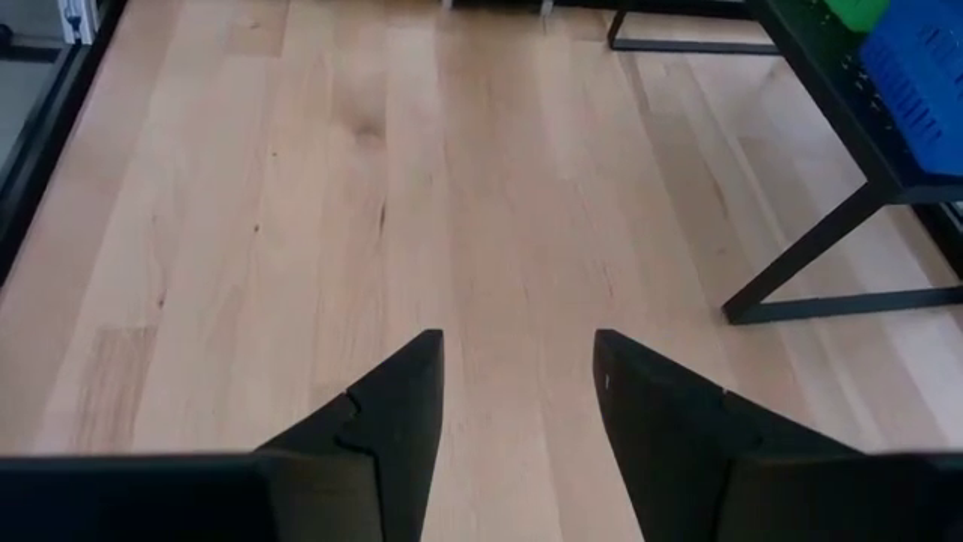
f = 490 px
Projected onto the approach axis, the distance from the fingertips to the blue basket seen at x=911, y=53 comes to 16.6 cm.
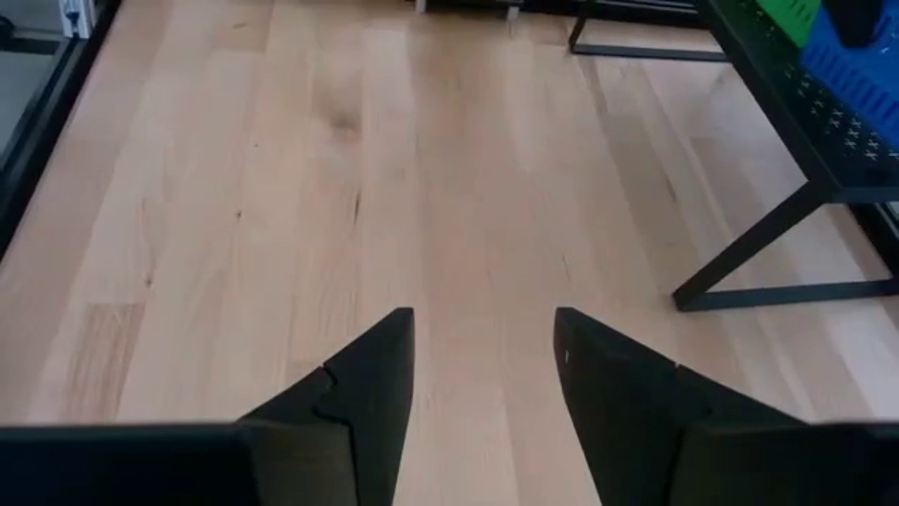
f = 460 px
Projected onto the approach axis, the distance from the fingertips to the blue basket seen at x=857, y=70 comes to 15.9 cm.
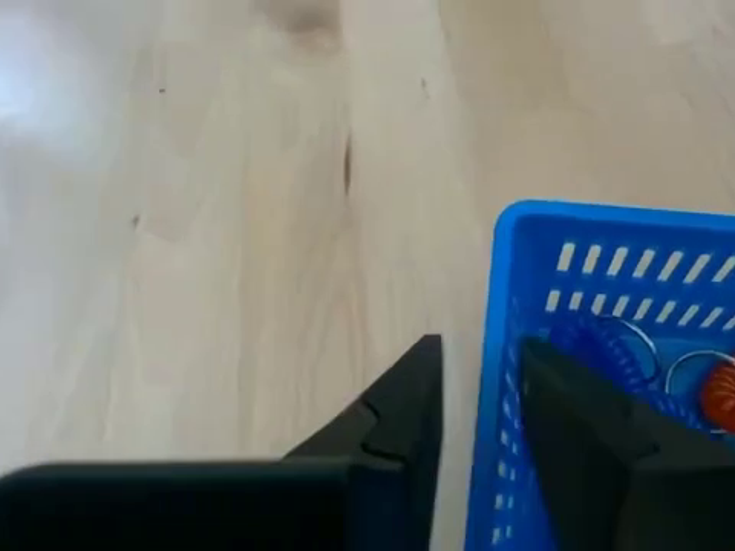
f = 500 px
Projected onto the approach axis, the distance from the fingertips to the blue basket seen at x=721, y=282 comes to 3.1 cm.
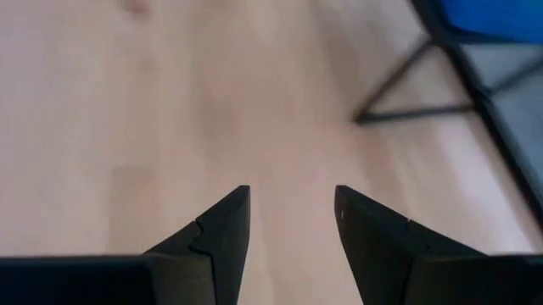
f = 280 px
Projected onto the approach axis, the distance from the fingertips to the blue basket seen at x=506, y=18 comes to 15.7 cm.
